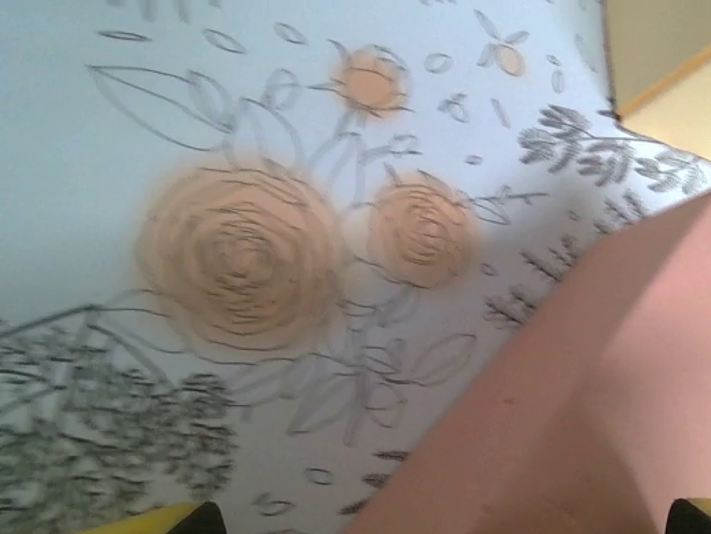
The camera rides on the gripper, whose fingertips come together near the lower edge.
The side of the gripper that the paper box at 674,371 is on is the right.
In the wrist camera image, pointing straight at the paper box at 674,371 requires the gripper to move up.
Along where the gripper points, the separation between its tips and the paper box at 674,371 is 0.028 m.
